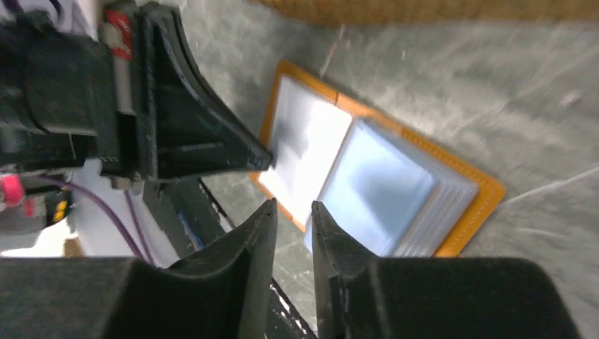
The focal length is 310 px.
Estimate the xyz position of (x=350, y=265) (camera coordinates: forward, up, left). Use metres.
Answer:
(0.073, -0.023, -0.011)

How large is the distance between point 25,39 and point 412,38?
196 mm

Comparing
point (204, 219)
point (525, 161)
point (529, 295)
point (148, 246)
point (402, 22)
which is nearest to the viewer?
point (529, 295)

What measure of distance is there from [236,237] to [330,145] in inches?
4.35

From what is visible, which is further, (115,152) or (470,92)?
(115,152)

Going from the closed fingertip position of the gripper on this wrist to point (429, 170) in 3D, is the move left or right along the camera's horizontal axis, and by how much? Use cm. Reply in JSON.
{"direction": "right", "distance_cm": 6.4}

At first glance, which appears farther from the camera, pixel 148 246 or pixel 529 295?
pixel 148 246

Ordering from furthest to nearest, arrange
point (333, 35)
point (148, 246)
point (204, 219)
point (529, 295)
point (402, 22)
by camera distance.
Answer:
point (148, 246)
point (204, 219)
point (333, 35)
point (402, 22)
point (529, 295)

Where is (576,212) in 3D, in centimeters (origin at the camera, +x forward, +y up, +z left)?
(12.5, -1.8, -11.2)

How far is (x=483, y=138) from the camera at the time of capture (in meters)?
0.14

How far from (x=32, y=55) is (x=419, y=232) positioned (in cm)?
21.2

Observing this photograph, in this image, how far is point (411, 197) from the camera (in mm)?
147

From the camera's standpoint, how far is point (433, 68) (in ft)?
0.50

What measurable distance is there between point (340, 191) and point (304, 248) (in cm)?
7.6

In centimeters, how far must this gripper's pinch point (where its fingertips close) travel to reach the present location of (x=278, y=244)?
11.7

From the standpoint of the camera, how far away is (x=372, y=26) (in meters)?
0.17

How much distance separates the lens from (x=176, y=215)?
36.9cm

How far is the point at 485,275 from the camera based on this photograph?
0.03 m

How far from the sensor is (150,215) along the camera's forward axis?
0.43 metres

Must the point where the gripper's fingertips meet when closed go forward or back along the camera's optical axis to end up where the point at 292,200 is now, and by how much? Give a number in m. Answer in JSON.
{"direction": "forward", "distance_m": 0.079}

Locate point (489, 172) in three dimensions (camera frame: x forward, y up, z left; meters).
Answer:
(0.144, -0.002, -0.087)

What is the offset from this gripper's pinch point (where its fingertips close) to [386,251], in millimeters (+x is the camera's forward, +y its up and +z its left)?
(12, -25, -48)

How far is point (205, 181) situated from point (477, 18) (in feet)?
0.89

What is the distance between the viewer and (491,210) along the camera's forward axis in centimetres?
14.4

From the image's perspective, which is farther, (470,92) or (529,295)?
(470,92)

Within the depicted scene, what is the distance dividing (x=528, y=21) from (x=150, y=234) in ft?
1.56

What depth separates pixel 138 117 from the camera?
0.558ft
